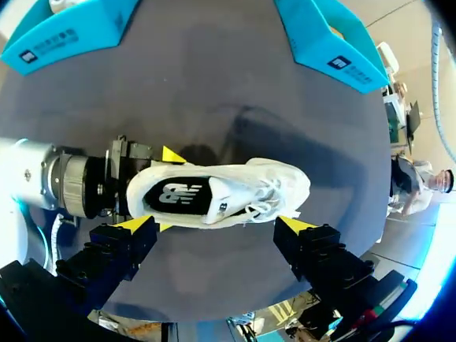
> From the viewpoint of someone looking back toward the camera, is the black insole left of the shoe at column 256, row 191?
no
> If every pixel's x is replaced by image width minus x, does the black insole then sit to the left or right of the shoe?
right
